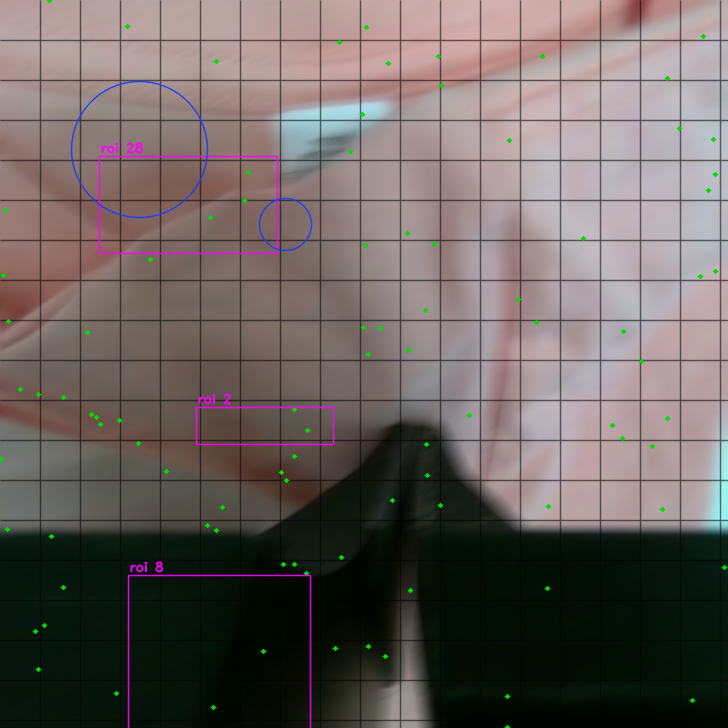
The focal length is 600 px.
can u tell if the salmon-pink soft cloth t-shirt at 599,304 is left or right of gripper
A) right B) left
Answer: A)
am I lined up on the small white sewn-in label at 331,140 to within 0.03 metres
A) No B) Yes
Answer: A)
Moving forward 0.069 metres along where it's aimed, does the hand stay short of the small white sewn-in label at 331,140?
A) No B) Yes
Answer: A)
